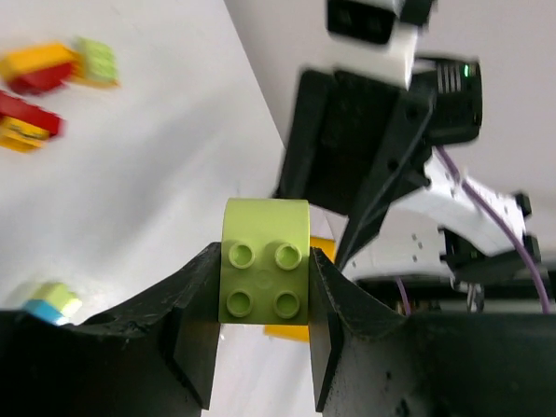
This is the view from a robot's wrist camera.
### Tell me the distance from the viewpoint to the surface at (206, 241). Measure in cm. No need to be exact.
59 cm

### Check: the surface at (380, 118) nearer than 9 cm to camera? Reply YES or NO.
NO

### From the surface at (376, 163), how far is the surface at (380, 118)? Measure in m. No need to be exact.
0.03 m

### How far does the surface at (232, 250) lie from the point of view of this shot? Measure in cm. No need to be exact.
13 cm

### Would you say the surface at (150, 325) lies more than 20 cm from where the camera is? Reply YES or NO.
NO

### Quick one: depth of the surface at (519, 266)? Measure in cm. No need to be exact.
45 cm

